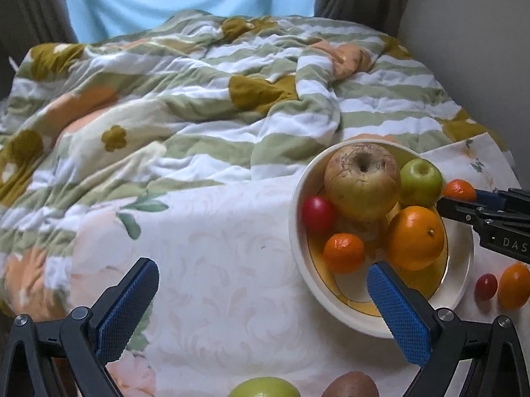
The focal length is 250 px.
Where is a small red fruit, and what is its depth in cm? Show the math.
Position in the image: (318, 211)
Opposite edges: (318, 196), (318, 233)
Size in pixels = 233 - 196 = 37 px
Real size ≈ 3.2 cm
Distance from the camera = focal length * real size / size in pixels = 250 * 3.2 / 37 = 21.6 cm
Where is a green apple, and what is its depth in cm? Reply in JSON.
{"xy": [423, 181], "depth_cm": 20.3}
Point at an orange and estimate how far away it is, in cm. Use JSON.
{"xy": [414, 244], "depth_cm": 17.3}
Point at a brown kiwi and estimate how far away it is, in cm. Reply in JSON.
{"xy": [351, 395], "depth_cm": 12.5}
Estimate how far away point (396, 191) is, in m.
0.186
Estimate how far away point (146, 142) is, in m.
0.520
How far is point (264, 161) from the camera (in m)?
0.455
